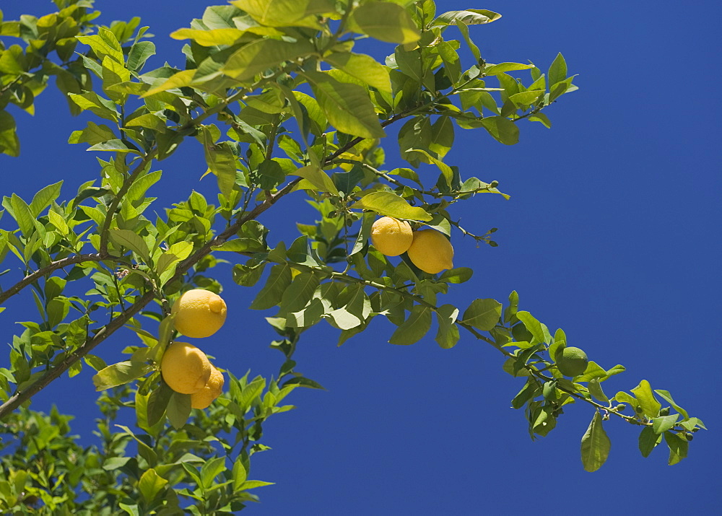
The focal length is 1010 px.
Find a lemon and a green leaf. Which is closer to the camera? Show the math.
Lemon: pixel (198, 313), depth ~ 147.3 cm
Green leaf: pixel (263, 57), depth ~ 111.3 cm
Compare the depths: 111.3 < 147.3
Closer: green leaf
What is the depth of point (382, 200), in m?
1.406
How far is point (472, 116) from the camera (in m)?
1.672
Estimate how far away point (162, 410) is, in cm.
150.7
